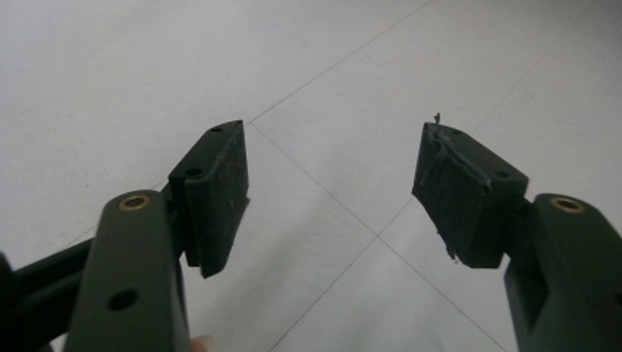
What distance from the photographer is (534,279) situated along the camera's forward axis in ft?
0.200

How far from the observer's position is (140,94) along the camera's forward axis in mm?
184

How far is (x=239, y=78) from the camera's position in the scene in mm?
195

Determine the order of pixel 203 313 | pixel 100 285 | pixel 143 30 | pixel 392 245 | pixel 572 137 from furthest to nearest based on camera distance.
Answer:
pixel 143 30 → pixel 572 137 → pixel 392 245 → pixel 203 313 → pixel 100 285

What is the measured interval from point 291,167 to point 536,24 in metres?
0.232

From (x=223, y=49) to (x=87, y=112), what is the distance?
0.292ft

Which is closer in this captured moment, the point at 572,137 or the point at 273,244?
the point at 273,244

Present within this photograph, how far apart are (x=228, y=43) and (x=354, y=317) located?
183mm

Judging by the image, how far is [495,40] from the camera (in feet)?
0.755

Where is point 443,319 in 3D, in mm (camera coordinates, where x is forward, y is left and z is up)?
(130, -56, -59)

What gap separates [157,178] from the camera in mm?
155

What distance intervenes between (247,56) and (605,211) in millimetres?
219

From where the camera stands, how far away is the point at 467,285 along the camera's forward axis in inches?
5.45

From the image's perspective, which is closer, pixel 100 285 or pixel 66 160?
pixel 100 285

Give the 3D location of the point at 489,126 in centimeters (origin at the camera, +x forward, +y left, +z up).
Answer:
(18.6, -10.6, 2.9)

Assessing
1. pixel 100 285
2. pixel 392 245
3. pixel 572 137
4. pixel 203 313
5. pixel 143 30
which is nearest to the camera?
pixel 100 285

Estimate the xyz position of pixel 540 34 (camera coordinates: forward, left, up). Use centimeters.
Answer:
(23.7, -17.4, 10.6)

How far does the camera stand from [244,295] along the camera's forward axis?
0.427ft

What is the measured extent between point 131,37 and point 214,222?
19.3 centimetres

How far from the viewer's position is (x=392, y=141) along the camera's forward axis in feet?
0.579

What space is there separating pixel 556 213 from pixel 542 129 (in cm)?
15.8

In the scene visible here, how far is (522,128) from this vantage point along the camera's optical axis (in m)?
0.188

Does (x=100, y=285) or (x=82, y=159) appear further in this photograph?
(x=82, y=159)
